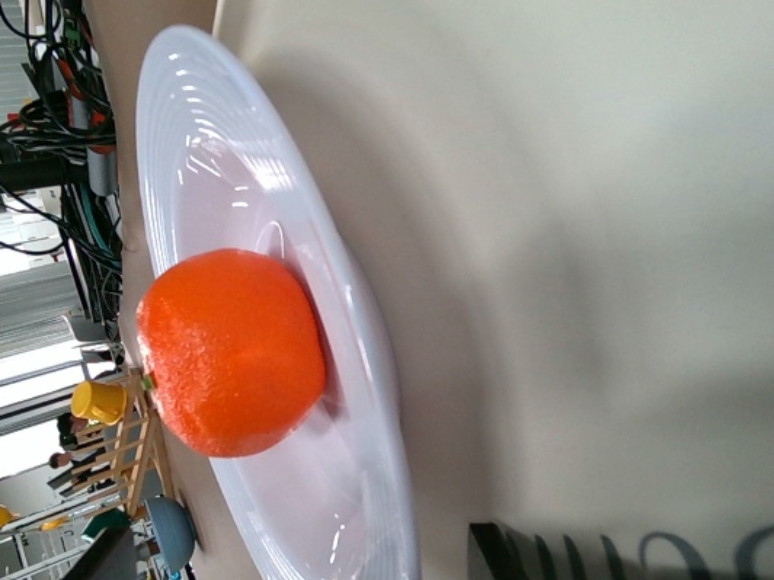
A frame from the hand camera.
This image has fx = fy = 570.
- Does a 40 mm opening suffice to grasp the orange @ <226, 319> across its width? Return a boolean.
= False
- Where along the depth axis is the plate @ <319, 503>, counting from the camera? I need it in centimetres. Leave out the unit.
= 22.3
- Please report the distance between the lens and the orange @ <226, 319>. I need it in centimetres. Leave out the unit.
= 17.7
